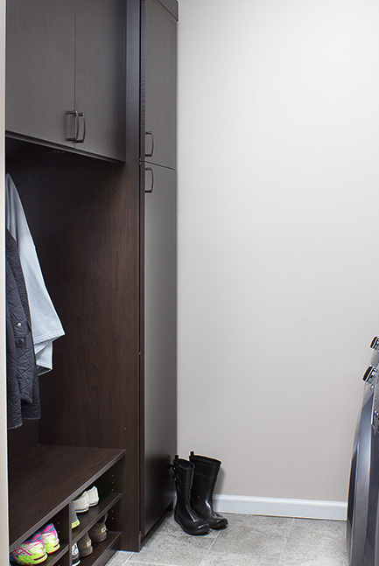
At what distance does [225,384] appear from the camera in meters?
3.10

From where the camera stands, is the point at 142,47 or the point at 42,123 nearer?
the point at 42,123

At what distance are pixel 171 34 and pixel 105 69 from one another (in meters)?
0.65

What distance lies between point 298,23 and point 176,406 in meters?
1.82

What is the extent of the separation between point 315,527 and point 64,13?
7.41 ft

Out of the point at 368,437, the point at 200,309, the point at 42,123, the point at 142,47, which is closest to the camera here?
the point at 368,437

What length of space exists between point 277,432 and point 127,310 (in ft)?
3.11

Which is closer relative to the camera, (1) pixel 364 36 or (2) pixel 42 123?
(2) pixel 42 123

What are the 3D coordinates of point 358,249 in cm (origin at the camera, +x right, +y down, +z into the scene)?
(74, -15, 293)

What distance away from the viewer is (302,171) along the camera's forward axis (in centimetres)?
298

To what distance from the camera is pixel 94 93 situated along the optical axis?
2.33 m

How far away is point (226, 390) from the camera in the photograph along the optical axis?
3.10 metres

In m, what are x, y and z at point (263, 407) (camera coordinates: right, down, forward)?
(0.34, 0.57, 3.06)

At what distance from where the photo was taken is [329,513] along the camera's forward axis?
117 inches

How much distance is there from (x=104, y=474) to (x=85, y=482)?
368mm

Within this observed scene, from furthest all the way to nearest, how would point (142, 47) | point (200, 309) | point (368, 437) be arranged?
point (200, 309) → point (142, 47) → point (368, 437)

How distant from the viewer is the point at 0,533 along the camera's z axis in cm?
175

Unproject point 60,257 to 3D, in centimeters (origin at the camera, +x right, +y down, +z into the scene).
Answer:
(-52, -10, 272)

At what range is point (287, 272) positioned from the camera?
3.01m

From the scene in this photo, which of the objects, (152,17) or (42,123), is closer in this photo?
(42,123)

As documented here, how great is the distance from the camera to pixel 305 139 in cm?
297

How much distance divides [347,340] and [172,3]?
1685mm

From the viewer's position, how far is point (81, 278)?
270 centimetres
